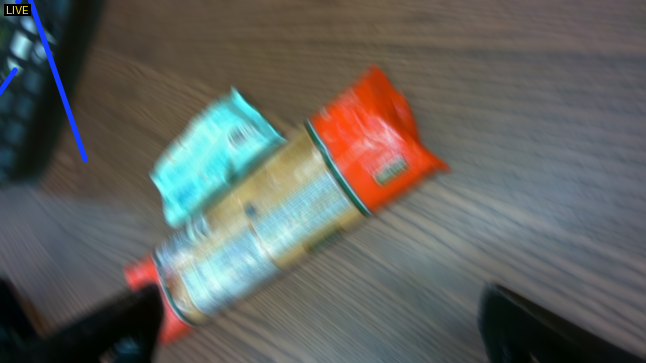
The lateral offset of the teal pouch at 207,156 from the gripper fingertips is 4 inches left.
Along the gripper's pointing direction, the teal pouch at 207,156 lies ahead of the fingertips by 8 inches.
